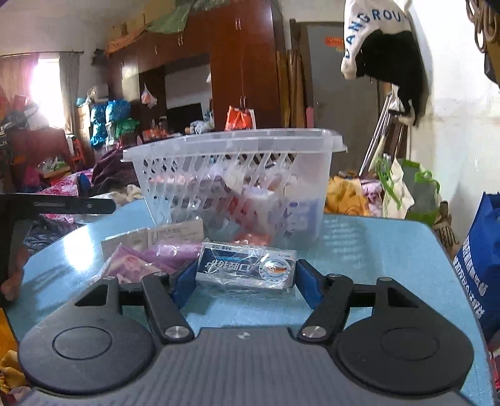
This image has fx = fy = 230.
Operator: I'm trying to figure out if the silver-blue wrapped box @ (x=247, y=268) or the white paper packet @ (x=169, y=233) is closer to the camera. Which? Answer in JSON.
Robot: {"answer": "silver-blue wrapped box"}
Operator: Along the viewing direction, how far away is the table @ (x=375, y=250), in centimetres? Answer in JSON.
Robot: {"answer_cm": 24.4}
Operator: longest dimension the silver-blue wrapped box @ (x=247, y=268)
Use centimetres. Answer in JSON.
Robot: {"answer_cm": 5.3}
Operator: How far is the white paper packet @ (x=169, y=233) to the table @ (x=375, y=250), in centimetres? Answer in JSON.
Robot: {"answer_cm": 24.0}
